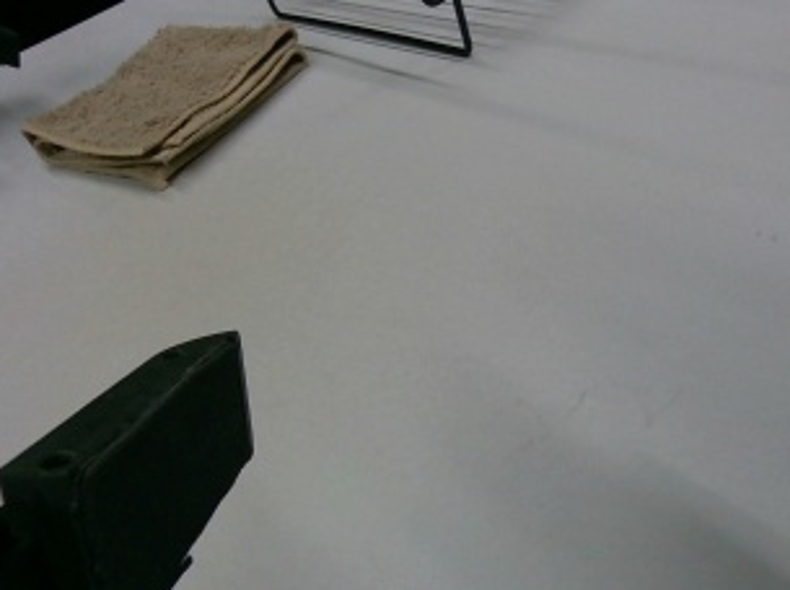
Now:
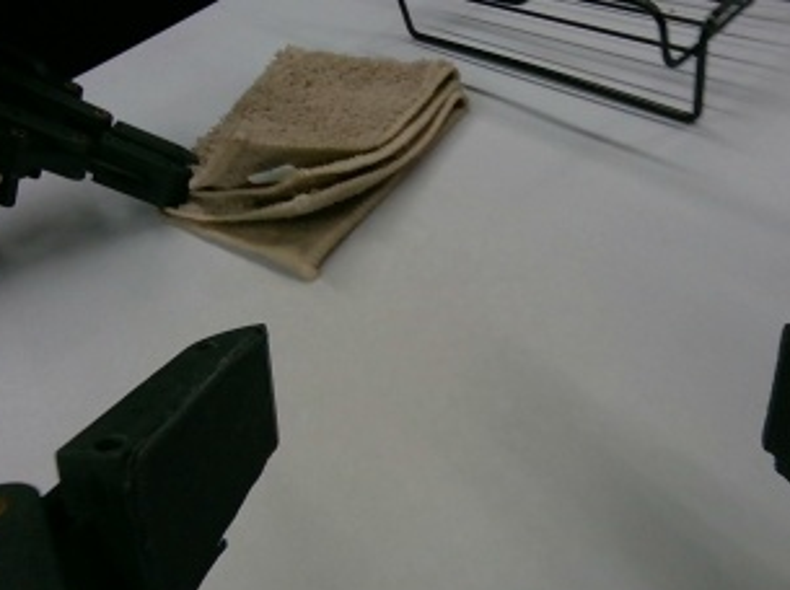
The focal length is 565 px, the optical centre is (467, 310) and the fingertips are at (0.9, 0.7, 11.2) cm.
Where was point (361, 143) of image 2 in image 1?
[212, 88]
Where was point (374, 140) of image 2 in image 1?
[222, 85]
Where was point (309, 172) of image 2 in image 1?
[167, 113]
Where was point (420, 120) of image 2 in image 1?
[262, 69]
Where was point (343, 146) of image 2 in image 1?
[197, 91]
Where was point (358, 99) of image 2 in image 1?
[217, 58]
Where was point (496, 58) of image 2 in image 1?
[334, 25]
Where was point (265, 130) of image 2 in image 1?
[138, 84]
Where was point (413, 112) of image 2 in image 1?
[254, 62]
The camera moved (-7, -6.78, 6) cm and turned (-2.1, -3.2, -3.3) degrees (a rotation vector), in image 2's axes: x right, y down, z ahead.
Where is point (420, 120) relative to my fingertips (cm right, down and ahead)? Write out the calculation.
In image 1: (262, 69)
Lens distortion: small
Corrected for the turn = (262, 69) rotated by (2.1, 3.2, 3.3) degrees = (309, 38)
Shift in x = 309 - 420 = -111 px
Pixels from centre = 309 - 467 = -158 px
Depth = (focal length * move right - pixels from centre * move ahead) / shift = (565 * (-7) - (-158) * 6) / (-111) = (-3955 - (-948)) / (-111) = -3007 / (-111) = 27.1 cm
Right of the camera = (x - centre x) * depth / focal length = (420 - 467) * 27.1 / 565 = -2.3 cm
Down from the camera = (y - centre y) * depth / focal length = (120 - 310) * 27.1 / 565 = -9.1 cm
From the fingertips = (right, down, depth) - fingertips = (-2.3, -9.1, 27.1) - (0.9, 0.7, 11.2) = (-3.2, -9.8, 15.9) cm
Between the fingers? no
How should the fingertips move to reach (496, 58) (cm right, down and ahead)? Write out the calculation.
In image 1: (334, 25)
Lens distortion: small
Corrected for the turn = (334, 25) rotated by (2.1, 3.2, 3.3) degrees = (382, -5)
Shift in x = 382 - 496 = -114 px
Pixels from centre = 382 - 467 = -85 px
Depth = (focal length * move right - pixels from centre * move ahead) / shift = (565 * (-7) - (-85) * 6) / (-114) = (-3955 - (-510)) / (-114) = -3445 / (-114) = 30.2 cm
Right of the camera = (x - centre x) * depth / focal length = (496 - 467) * 30.2 / 565 = 1.6 cm
Down from the camera = (y - centre y) * depth / focal length = (58 - 310) * 30.2 / 565 = -13.5 cm
From the fingertips = (right, down, depth) - fingertips = (1.6, -13.5, 30.2) - (0.9, 0.7, 11.2) = (0.7, -14.2, 19.0) cm
Between the fingers? no
